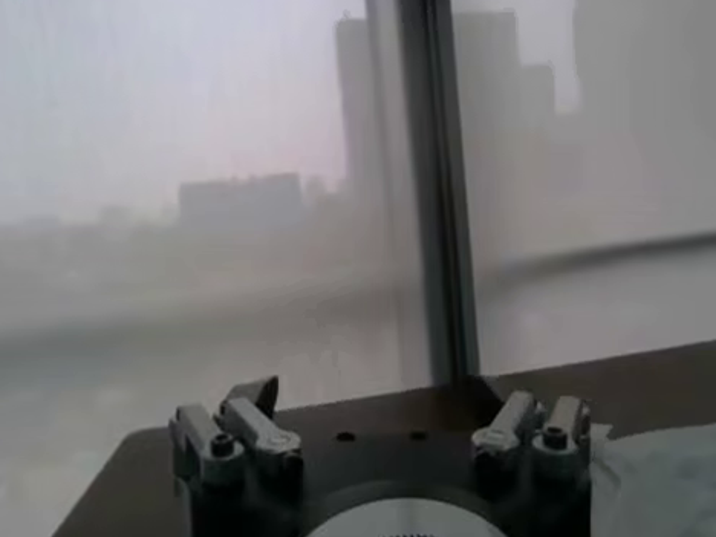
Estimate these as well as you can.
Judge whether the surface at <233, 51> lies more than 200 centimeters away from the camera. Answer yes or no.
No
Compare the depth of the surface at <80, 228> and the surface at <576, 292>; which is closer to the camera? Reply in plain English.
I'd say the surface at <80, 228>.
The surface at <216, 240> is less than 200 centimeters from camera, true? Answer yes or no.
Yes
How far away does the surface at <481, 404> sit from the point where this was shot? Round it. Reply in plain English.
Around 69 centimeters.
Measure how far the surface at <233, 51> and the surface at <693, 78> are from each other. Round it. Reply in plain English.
Close to 87 centimeters.
